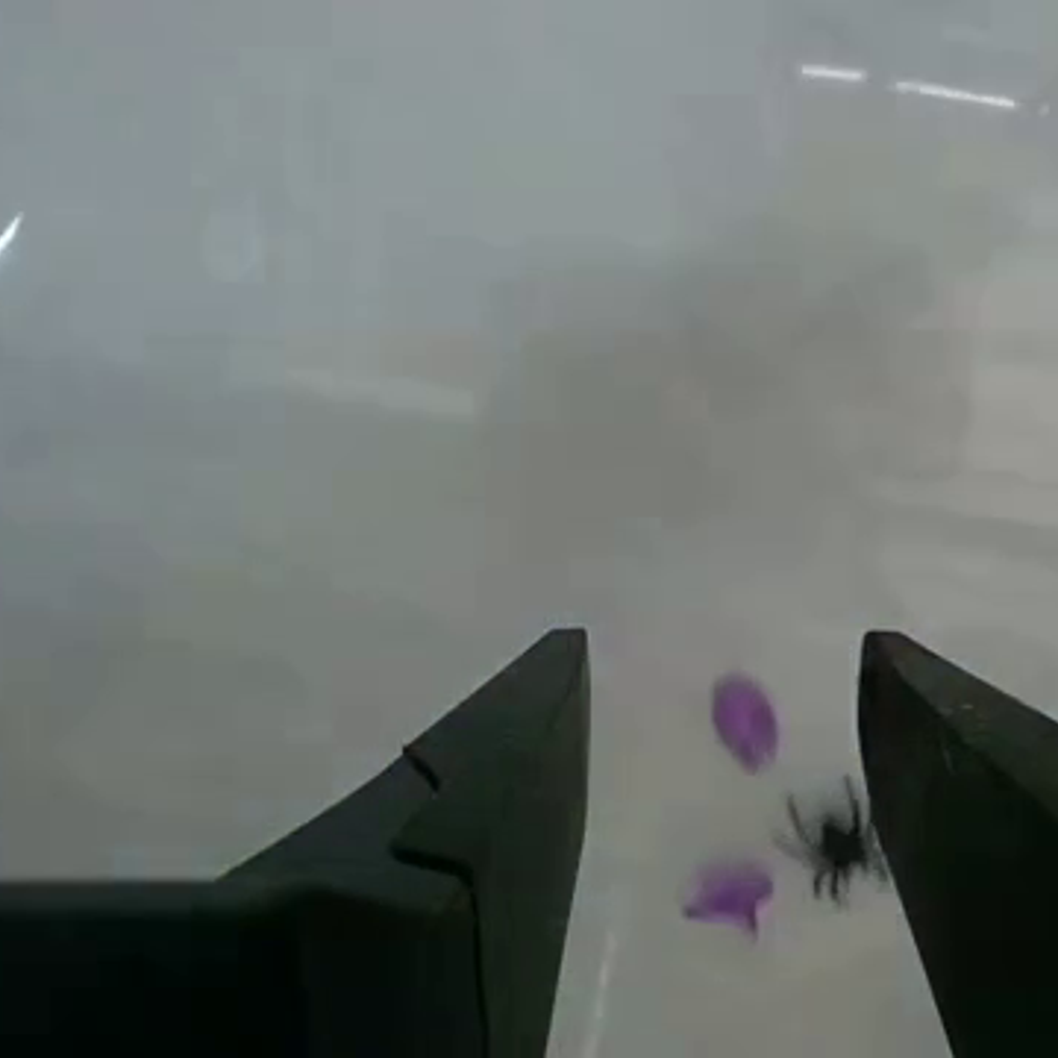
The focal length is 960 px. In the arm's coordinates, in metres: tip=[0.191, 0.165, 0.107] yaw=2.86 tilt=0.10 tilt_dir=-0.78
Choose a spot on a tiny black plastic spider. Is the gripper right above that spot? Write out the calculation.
Tiny black plastic spider: pixel (836, 839)
Going straight down, the gripper lands at: (751, 440)
Offset right in the picture ~ 0.026 m
Offset up in the picture ~ -0.106 m
Picture right, in the arm's axes = (cos(yaw), sin(yaw)) = (cos(2.86), sin(2.86)) = (-0.961, 0.278)
Picture up, in the arm's axes = (-sin(yaw), cos(yaw)) = (-0.278, -0.961)
Move = offset right * picture right + offset up * picture up = 0.026 * (-0.961, 0.278) + (-0.106) * (-0.278, -0.961) = (0.004, 0.109) m
New position = tip + move = (0.191, 0.165) + (0.004, 0.109) = (0.195, 0.274) m
Length of the move = sqrt(0.004**2 + 0.109**2) = 0.109 m
Lined up (within 0.02 m)? 0.109 >= 0.02, so no
